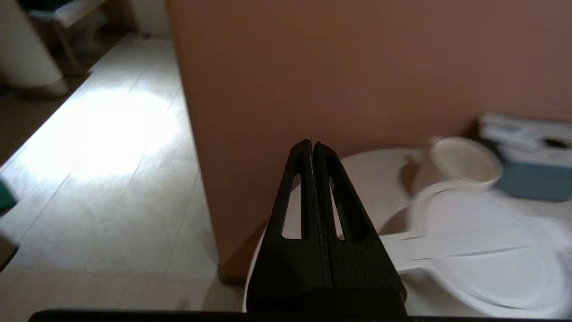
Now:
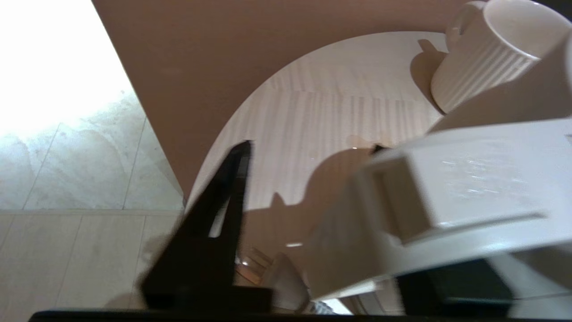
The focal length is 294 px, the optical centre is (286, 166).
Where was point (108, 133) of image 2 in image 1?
[159, 205]
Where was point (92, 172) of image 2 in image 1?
[143, 239]
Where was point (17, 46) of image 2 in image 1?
[99, 134]
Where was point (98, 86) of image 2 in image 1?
[156, 166]
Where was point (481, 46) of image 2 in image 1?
[436, 168]
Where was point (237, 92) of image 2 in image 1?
[274, 183]
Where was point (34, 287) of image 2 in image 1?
out of view
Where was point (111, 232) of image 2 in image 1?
[153, 295]
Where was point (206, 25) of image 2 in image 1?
[257, 141]
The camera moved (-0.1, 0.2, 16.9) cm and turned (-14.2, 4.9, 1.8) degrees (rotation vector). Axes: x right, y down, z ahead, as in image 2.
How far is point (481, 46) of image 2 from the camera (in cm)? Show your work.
Match in image 1: (436, 168)
Lens distortion: small
With the camera's turn undone = (436, 168) rotated by (14.2, -4.9, -1.8) degrees = (408, 91)
Shift in x = 408 − 481 = -73 px
Pixels from centre = 408 − 286 = 122 px
Depth = (focal length × move right − pixels from centre × move ahead) ÷ shift = (294 × (-0.1) − 122 × 16.9) ÷ (-73) = (-29.4 − 2061.8) ÷ (-73) = -2091.2 ÷ (-73) = 28.6 cm
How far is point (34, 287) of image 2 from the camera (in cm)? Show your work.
Match in image 1: out of view, so can't triangulate
Depth ≈ 89.9 cm
